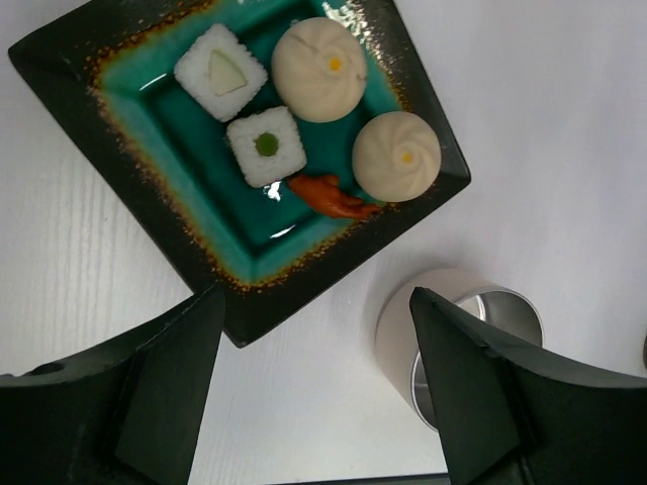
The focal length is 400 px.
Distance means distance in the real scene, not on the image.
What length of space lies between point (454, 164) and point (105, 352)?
10.17 inches

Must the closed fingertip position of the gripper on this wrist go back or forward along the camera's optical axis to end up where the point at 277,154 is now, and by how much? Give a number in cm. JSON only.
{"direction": "forward", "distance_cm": 8.5}

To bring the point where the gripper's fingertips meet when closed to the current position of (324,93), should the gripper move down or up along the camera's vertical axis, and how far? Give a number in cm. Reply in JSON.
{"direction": "up", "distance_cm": 10.8}

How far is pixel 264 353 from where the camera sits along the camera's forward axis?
0.294m

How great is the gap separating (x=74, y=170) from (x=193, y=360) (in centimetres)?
17.8

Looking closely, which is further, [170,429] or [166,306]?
[166,306]

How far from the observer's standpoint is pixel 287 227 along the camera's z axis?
0.268 meters

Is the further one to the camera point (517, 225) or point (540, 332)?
point (517, 225)

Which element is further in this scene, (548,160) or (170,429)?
(548,160)

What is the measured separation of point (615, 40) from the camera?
0.336 m

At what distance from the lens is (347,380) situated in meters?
0.323

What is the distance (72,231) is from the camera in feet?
0.776

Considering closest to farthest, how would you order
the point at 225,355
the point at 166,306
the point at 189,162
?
the point at 189,162 < the point at 166,306 < the point at 225,355

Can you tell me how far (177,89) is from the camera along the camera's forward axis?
229 millimetres

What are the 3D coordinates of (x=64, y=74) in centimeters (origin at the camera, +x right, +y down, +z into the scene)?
(-13.5, -8.9, 20.1)

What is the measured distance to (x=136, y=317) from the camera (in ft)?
0.850

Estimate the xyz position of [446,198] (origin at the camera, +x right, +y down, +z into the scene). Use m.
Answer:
(0.089, -0.035, 0.288)

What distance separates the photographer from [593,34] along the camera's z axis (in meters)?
0.328

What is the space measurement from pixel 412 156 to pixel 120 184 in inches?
6.75

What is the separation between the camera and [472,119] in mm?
308

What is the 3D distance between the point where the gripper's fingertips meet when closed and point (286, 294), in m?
0.120

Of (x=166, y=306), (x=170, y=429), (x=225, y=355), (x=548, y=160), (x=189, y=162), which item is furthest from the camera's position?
(x=548, y=160)

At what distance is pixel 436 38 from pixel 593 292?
29.7 centimetres

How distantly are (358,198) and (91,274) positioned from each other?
0.179 meters

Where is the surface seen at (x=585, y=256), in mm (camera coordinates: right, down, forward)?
(254, 10, 381)

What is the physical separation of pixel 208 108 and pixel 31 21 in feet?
0.336

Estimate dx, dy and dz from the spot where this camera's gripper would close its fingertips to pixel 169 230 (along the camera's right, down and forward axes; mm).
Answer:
(-90, -28, 83)
